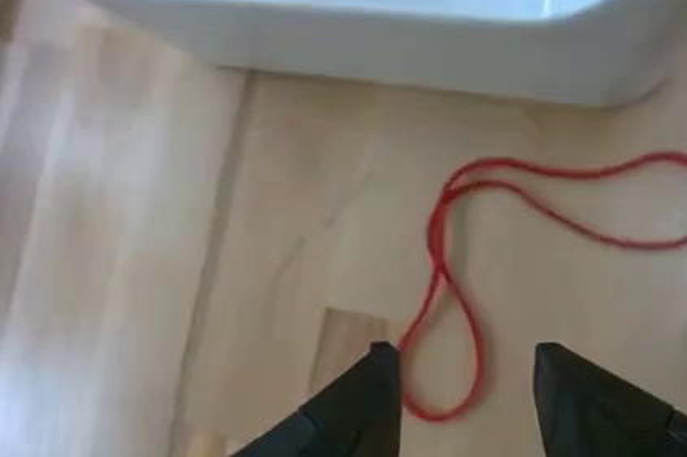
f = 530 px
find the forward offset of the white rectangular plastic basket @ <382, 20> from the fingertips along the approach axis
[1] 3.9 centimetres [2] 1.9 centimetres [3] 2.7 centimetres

[1]

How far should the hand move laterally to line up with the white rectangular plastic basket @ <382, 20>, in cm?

left: 1.9 centimetres

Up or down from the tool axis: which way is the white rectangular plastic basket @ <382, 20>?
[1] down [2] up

[2]

